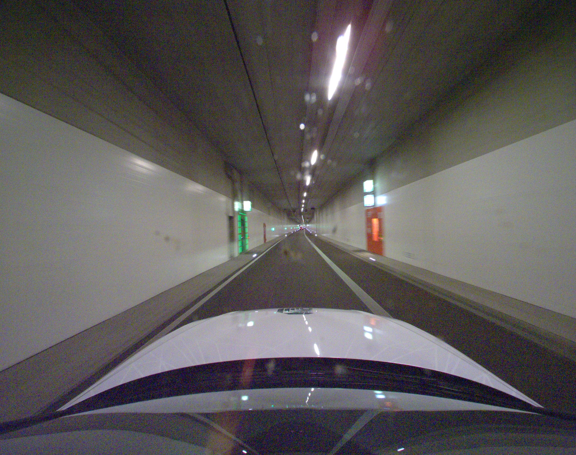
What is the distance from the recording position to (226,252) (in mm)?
9938

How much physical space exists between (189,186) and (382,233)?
9.27 meters

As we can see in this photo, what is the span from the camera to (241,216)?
42.4 feet

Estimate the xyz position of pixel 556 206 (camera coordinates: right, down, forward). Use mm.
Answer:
(4338, -322, 3539)

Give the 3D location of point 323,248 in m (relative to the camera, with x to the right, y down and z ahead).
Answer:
(2.35, 1.62, 15.86)

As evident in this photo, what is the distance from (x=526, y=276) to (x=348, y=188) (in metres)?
13.7

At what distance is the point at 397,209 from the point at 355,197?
6.22 metres

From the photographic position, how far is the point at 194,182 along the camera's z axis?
702 cm

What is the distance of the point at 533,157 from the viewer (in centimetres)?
383

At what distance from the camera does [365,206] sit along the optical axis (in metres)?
11.6

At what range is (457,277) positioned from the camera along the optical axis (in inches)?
228

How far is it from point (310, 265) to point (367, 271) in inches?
93.1

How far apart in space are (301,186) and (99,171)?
14.8m

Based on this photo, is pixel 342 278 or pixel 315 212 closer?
pixel 342 278

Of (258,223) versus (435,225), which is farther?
(258,223)

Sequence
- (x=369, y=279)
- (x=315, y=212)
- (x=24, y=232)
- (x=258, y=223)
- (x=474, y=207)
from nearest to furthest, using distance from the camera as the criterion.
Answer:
(x=24, y=232)
(x=474, y=207)
(x=369, y=279)
(x=258, y=223)
(x=315, y=212)

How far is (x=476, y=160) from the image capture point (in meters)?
5.02

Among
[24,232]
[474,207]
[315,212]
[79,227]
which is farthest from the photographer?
[315,212]

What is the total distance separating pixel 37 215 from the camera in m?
2.68

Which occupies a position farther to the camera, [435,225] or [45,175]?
[435,225]

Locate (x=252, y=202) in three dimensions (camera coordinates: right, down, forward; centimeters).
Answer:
(-296, -175, 1608)

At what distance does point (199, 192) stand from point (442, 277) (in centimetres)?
796

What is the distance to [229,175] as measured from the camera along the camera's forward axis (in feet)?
35.3
